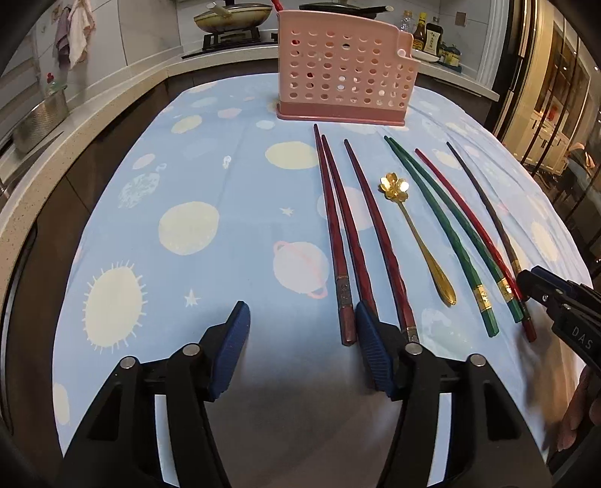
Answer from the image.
depth to the point at (x=163, y=156) = 217 mm
farther from viewpoint the point at (x=323, y=200) vs the point at (x=136, y=85) = the point at (x=136, y=85)
the point at (x=311, y=151) or the point at (x=483, y=335) in front = the point at (x=483, y=335)
distance camera to the point at (x=302, y=315) = 124 mm
camera depth of the point at (x=157, y=410) = 81 mm
